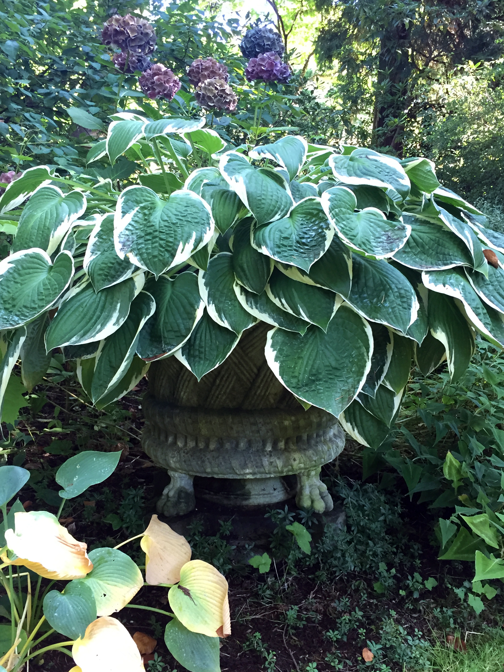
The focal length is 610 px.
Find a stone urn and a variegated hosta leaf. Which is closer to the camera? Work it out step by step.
Stone urn: at (236, 433), depth ≈ 147.1 cm
Variegated hosta leaf: at (120, 347), depth ≈ 119.6 cm
Depths: 119.6 < 147.1
Answer: variegated hosta leaf
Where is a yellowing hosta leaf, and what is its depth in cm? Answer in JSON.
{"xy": [201, 599], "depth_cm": 115.5}
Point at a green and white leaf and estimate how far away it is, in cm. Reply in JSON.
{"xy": [92, 313], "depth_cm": 117.2}
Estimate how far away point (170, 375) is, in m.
1.49
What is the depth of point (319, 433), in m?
1.57
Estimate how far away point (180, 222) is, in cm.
112.9
